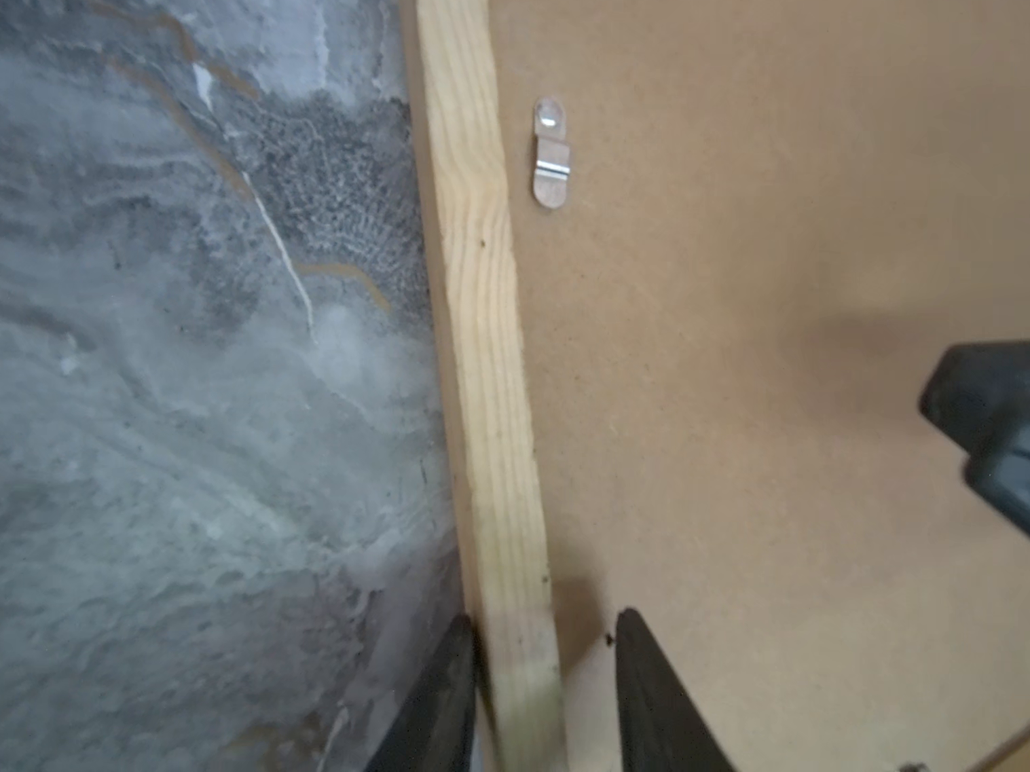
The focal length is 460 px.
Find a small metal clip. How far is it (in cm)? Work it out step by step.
Location: (551, 119)
Edges: (551, 208), (552, 98)
Size in pixels = √((552 − 551)² + (208 − 98)²) = 110 px
Physical size ≈ 2.4 cm
Distance = focal length × physical size / size in pixels = 460 × 2.4 / 110 = 10.0 cm
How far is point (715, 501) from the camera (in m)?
0.117
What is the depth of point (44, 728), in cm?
7.9
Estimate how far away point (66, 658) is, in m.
0.080
